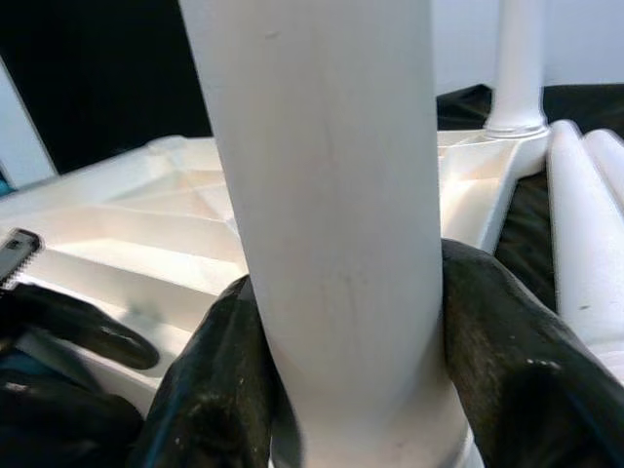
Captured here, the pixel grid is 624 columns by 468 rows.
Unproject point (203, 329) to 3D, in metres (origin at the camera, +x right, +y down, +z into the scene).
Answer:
(-0.019, 0.018, 0.070)

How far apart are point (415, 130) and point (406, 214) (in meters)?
0.01

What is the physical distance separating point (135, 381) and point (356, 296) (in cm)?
16.6

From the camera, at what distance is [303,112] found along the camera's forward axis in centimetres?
5.6

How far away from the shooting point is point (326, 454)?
76 millimetres

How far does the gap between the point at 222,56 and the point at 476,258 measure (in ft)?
0.18

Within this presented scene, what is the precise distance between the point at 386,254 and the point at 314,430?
0.125 ft

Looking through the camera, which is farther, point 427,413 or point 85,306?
point 85,306

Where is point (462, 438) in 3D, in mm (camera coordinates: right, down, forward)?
(31, 43, 81)

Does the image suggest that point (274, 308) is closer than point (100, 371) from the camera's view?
Yes

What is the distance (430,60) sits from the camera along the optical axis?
2.43 inches

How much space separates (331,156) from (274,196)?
0.01 meters

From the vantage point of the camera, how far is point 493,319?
0.202ft

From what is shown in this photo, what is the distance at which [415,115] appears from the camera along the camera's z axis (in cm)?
6.1

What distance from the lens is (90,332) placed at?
17.5 cm

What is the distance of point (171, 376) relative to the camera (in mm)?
62

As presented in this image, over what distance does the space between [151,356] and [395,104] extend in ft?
0.59

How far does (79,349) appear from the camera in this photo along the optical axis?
0.18m

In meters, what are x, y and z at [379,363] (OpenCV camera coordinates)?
(0.012, 0.023, 0.067)

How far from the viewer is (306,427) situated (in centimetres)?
7.5

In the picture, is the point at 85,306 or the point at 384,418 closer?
the point at 384,418
